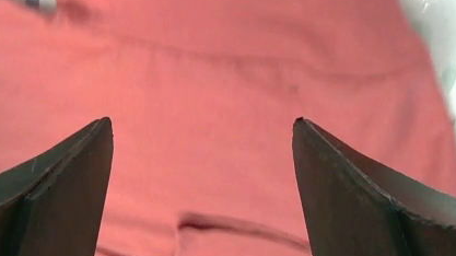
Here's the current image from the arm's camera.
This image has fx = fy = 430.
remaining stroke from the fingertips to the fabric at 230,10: 11 cm
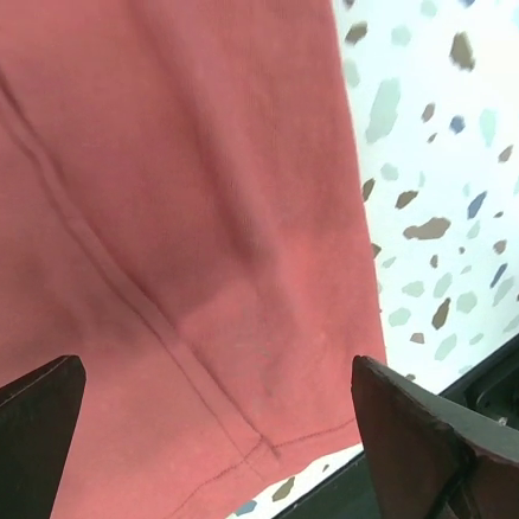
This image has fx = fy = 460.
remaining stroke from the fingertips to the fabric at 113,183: 6 cm
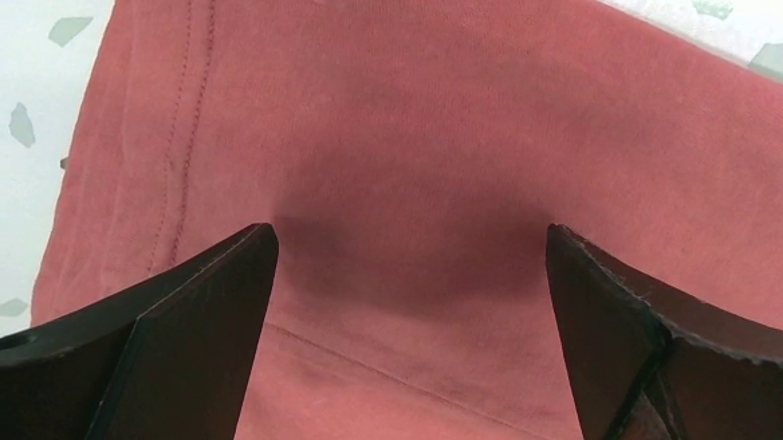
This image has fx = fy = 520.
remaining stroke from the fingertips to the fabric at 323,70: 3 cm
